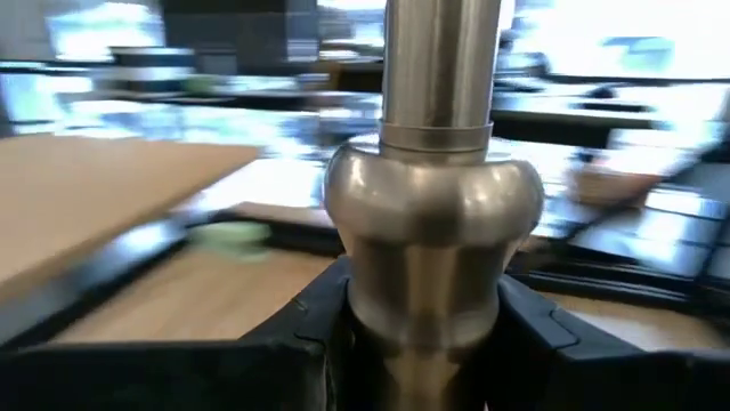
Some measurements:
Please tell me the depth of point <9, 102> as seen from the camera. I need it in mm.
Looks like 2809 millimeters.

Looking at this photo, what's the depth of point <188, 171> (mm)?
Roughly 785 millimeters from the viewpoint.

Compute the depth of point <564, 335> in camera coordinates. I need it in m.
Its depth is about 0.061 meters.

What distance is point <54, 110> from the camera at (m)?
It's 2.823 meters away.

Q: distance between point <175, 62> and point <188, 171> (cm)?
Somewhere around 234.5 centimeters.

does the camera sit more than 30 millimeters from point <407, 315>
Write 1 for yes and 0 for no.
1

